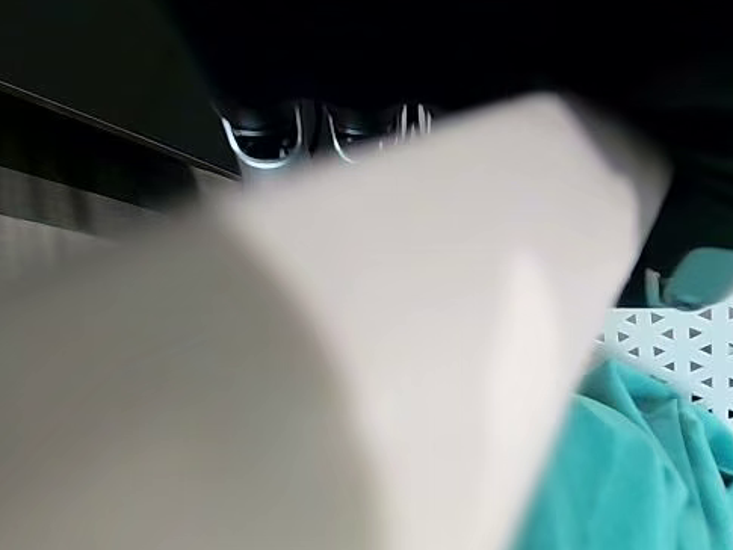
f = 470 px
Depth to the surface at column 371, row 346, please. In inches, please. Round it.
2 in

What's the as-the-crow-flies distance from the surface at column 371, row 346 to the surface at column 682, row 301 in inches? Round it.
3 in

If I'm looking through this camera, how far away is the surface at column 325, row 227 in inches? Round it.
2 in

